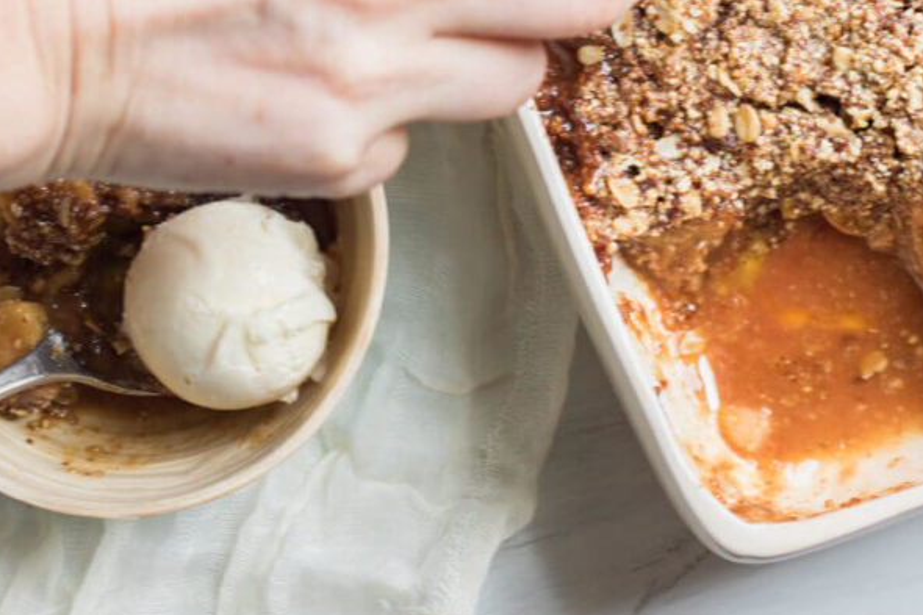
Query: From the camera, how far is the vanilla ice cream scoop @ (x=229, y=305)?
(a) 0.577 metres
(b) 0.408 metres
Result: (a)
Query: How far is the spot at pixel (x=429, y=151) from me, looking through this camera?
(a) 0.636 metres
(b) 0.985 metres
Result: (a)
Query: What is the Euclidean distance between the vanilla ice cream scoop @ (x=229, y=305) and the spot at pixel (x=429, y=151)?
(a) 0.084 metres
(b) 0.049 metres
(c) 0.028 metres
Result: (a)
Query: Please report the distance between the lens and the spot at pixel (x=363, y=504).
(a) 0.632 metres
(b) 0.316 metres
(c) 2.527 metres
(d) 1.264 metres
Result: (a)
